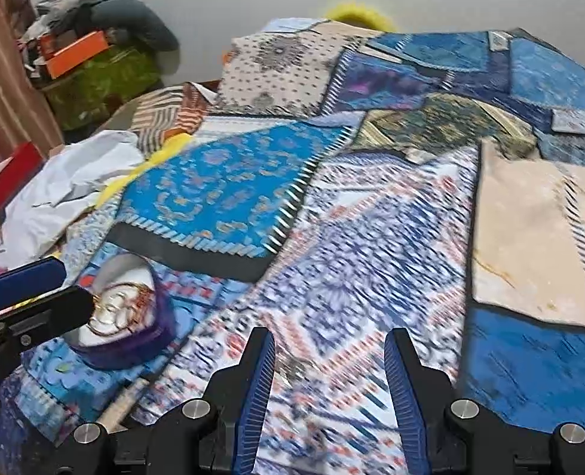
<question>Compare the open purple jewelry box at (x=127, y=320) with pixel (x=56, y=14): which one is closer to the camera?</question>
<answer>open purple jewelry box at (x=127, y=320)</answer>
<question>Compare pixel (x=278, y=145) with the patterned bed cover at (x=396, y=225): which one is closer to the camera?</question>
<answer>patterned bed cover at (x=396, y=225)</answer>
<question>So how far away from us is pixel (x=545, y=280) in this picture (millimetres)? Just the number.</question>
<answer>212</answer>
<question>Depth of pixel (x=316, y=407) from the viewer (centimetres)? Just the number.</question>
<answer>17.6</answer>
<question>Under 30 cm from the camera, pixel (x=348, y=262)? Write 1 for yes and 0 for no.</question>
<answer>1</answer>
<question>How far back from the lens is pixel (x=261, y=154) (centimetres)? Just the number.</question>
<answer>43.8</answer>
